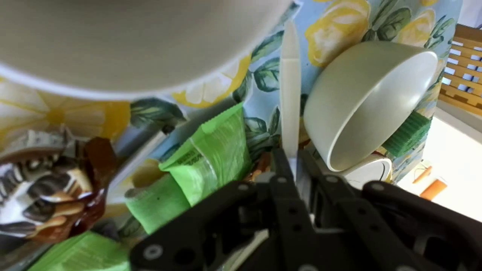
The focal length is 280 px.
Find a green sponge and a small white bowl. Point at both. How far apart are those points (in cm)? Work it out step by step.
Green sponge: at (412, 131), depth ≈ 53.0 cm
Small white bowl: at (370, 87), depth ≈ 22.2 cm
Difference in the image plane ≈ 22.5 cm
Depth difference = 53.0 - 22.2 = 30.8 cm
Straight-line distance = √(difference in the image plane² + depth difference²) = √(22.5² + 30.8²) = 38.1 cm
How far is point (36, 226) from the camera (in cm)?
15.8
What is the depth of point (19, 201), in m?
0.14
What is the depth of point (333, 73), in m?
0.26
